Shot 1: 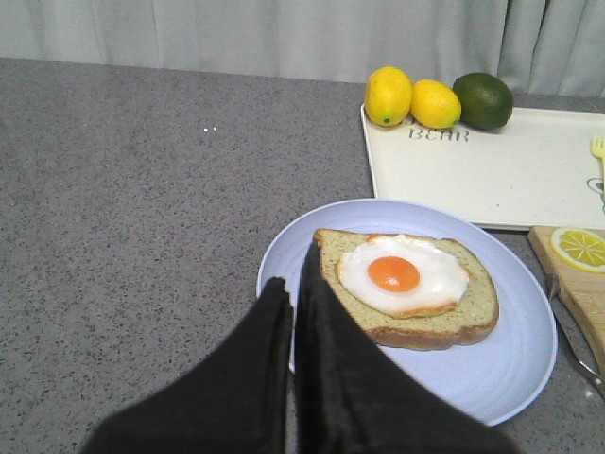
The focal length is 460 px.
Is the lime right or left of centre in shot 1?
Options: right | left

right

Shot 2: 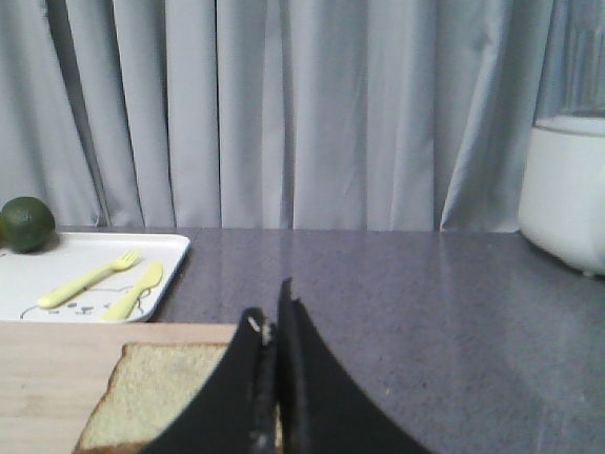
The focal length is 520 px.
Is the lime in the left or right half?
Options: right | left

left

